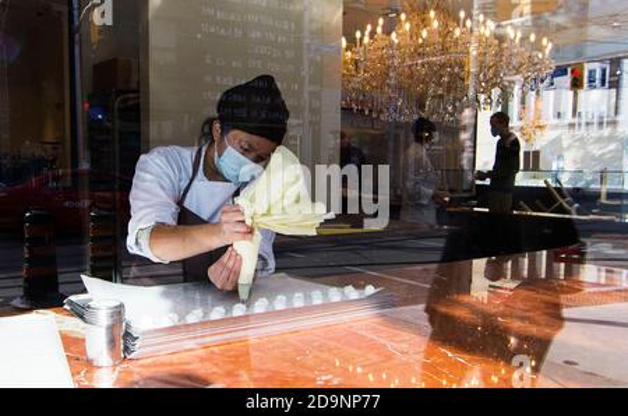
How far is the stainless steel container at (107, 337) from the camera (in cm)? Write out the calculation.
Edges: (105, 299), (103, 367)
Physical size ≈ 12.0 cm
Size in pixels = sqrt((105 - 103)^2 + (367 - 299)^2) = 68 px
Focal length ≈ 550 px
Depth = focal length * physical size / size in pixels = 550 * 12.0 / 68 = 97.1 cm
